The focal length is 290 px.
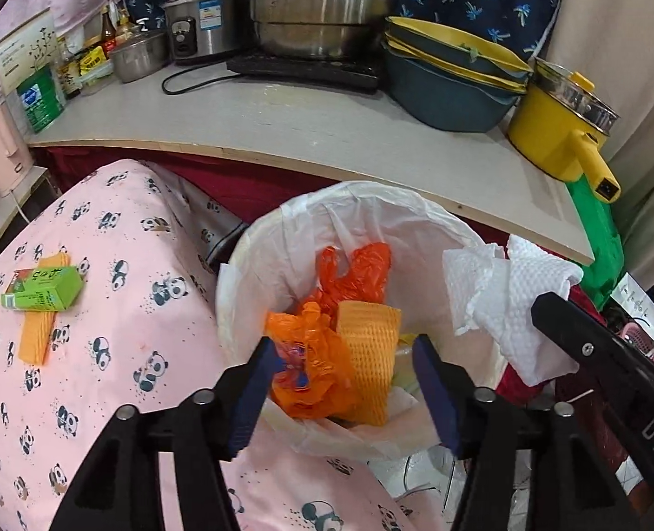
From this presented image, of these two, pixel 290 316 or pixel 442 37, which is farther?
pixel 442 37

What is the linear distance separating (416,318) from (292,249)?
0.610ft

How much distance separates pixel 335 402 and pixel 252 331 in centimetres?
9.8

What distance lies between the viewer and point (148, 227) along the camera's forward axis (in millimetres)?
262

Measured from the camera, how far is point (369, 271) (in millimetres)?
314

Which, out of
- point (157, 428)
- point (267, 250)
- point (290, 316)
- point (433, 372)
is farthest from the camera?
point (290, 316)

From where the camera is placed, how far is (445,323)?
0.314 m

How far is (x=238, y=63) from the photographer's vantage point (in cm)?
39.7

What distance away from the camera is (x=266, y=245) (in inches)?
10.54

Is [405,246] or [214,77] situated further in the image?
[214,77]

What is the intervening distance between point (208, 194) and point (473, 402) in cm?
57.4

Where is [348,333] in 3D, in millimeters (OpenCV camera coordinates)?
(22, 69, 285)

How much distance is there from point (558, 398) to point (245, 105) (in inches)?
34.57

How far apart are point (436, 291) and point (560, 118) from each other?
0.322 m

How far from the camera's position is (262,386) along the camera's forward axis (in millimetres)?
97

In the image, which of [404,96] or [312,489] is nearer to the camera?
[312,489]

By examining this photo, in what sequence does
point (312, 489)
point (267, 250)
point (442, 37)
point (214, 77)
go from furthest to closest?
point (214, 77) > point (442, 37) > point (267, 250) > point (312, 489)

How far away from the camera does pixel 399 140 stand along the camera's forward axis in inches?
13.11

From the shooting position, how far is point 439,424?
77 millimetres

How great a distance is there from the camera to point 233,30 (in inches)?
18.70

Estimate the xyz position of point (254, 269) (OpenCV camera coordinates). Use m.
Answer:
(-0.068, 0.003, 0.260)

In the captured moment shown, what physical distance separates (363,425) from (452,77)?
0.416m

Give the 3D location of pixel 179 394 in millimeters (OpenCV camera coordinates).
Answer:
(-113, 97, 181)
